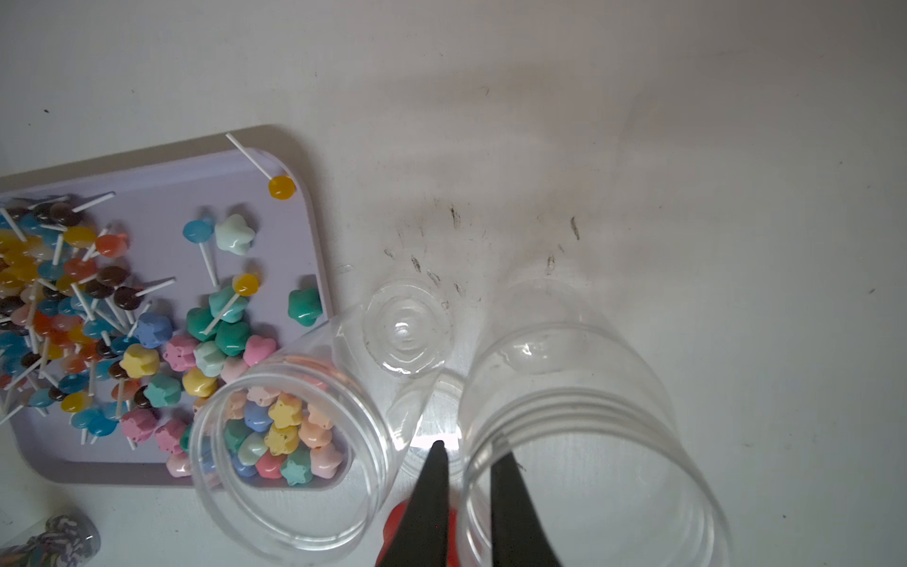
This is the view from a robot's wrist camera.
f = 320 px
**Question:** Tell me the sideways offset of the jar @ <360, 367> relative to the end effector.
**Answer:** Left 7.2 cm

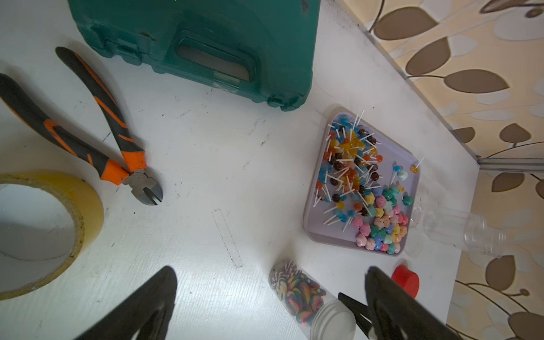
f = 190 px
**Question:** Tell me the sideways offset of the teal tool case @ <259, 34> relative to the end effector.
**Answer:** Left 1.3 cm

